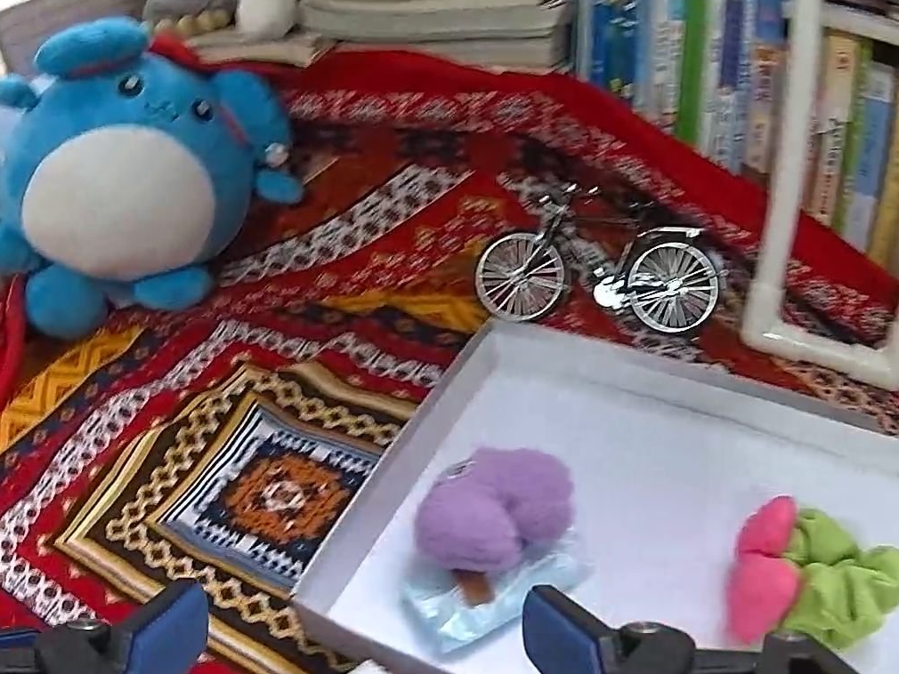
Prompt: Would a small pan to the left move the white box at (673, 397) closer to the edge of the picture?
Response: Yes

Prompt: If the two vertical halves of the frame changed places, would the part of the white box at (673, 397) be found to the left of the centre line?
Response: Yes

